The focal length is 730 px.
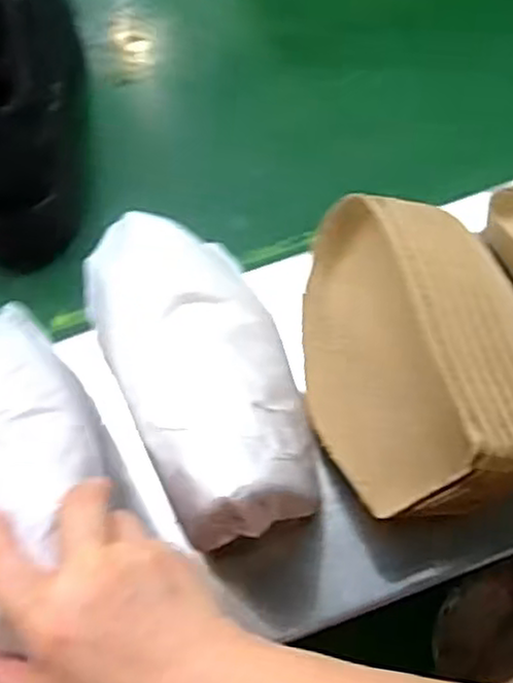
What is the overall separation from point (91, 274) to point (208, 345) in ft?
0.318

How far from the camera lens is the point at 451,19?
0.897 m

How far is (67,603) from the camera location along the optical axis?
28.8 cm

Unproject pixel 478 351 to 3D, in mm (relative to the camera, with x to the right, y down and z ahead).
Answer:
(114, 5, 370)

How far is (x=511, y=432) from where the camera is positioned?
1.158 feet

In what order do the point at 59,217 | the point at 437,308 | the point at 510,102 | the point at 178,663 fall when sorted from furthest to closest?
the point at 510,102 > the point at 59,217 > the point at 437,308 > the point at 178,663

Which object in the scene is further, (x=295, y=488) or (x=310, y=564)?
(x=310, y=564)

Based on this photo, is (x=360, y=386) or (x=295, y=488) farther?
(x=360, y=386)

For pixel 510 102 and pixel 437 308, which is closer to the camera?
pixel 437 308

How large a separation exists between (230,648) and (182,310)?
7.35 inches

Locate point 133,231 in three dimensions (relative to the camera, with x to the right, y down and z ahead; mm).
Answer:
(-71, -63, 437)

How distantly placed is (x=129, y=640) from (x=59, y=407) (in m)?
0.153

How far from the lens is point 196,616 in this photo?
29.6cm

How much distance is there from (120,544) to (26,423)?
0.109 metres

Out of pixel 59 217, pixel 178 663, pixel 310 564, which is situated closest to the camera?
pixel 178 663

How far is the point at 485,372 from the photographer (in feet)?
1.198

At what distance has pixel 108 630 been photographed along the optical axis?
0.940ft

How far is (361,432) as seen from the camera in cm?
42.0

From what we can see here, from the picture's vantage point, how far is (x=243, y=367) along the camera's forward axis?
0.388 metres

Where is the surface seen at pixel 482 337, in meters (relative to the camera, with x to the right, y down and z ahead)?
(0.118, -0.002, 0.376)

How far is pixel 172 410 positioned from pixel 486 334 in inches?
6.65

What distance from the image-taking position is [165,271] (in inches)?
16.57

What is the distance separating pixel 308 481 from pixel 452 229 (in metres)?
0.169
